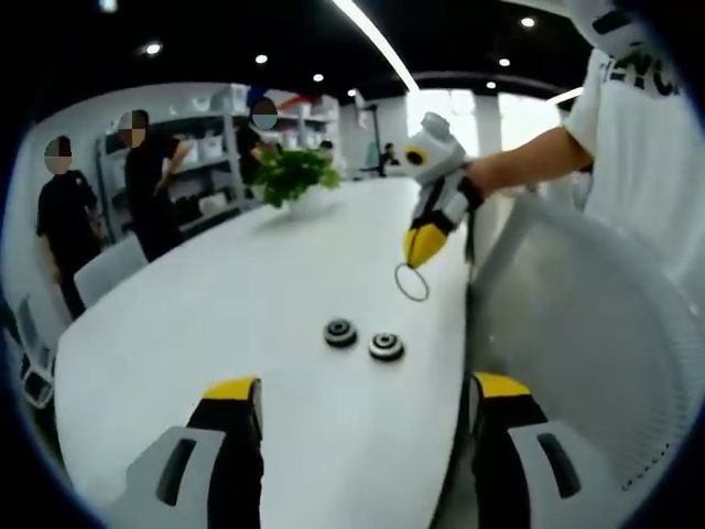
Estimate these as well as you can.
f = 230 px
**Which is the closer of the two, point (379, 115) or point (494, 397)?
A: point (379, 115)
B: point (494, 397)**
B

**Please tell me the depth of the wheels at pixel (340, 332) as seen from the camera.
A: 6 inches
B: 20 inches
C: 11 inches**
C

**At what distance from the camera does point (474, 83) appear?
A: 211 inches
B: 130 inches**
B

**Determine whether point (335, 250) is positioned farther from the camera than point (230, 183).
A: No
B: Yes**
A

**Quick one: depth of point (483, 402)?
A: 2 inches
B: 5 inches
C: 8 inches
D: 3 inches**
D

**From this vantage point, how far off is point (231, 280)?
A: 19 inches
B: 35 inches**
A

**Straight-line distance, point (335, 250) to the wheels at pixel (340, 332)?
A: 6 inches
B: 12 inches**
B

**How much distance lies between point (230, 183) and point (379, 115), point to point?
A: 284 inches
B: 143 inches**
B

